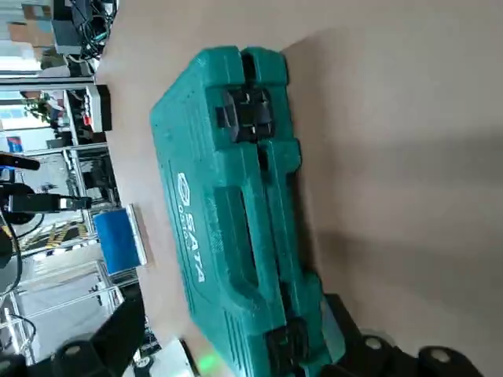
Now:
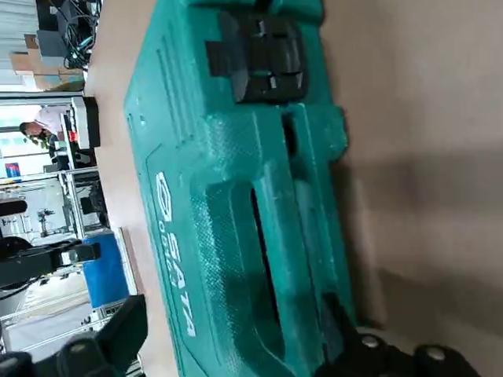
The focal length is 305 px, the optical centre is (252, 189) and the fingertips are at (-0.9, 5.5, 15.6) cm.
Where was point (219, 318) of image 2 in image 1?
[220, 266]
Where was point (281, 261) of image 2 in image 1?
[256, 232]
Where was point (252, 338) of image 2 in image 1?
[240, 277]
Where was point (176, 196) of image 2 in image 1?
[193, 190]
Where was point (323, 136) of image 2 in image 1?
[283, 159]
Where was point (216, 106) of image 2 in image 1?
[220, 145]
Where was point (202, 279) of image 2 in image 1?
[210, 243]
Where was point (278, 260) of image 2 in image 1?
[254, 231]
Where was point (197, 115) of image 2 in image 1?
[209, 148]
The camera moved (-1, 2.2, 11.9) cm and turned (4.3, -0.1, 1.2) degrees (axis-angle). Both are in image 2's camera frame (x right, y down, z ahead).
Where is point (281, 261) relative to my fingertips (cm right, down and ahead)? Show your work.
Same point in image 1: (256, 232)
Lens distortion: small
Without the rotation = (256, 232) rotated by (-4.3, 0.1, -1.2) degrees = (258, 256)
Disparity in x = 258 − 281 = -23 px
Pixels from centre = 258 − 252 = 6 px
Depth = (focal length × move right − pixels from centre × move ahead) ÷ disparity = (305 × (-1) − 6 × 11.9) ÷ (-23) = (-305 − 71.4) ÷ (-23) = -376.4 ÷ (-23) = 16.4 cm
Right of the camera = (x − centre x) × depth ÷ focal length = (281 − 252) × 16.4 ÷ 305 = 1.6 cm
Down from the camera = (y − centre y) × depth ÷ focal length = (261 − 189) × 16.4 ÷ 305 = 3.9 cm
From the fingertips = (right, down, depth) − fingertips = (1.6, 3.9, 16.4) − (-0.9, 5.5, 15.6) = (2.5, -1.6, 0.8) cm
Between the fingers? maybe
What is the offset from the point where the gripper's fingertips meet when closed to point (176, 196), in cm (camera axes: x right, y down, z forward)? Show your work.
Same point in image 1: (193, 190)
Lens distortion: small
Without the rotation = (193, 190) rotated by (-4.3, 0.1, -1.2) degrees = (194, 214)
Disparity in x = 194 − 176 = 18 px
Pixels from centre = 194 − 252 = -58 px
Depth = (focal length × move right − pixels from centre × move ahead) ÷ disparity = (305 × (-1) − (-58) × 11.9) ÷ 18 = (-305 − (-690.2)) ÷ 18 = 385.2 ÷ 18 = 21.4 cm
Right of the camera = (x − centre x) × depth ÷ focal length = (176 − 252) × 21.4 ÷ 305 = -5.3 cm
Down from the camera = (y − centre y) × depth ÷ focal length = (196 − 189) × 21.4 ÷ 305 = 0.5 cm
From the fingertips = (right, down, depth) − fingertips = (-5.3, 0.5, 21.4) − (-0.9, 5.5, 15.6) = (-4.4, -5.0, 5.8) cm
Between the fingers? no
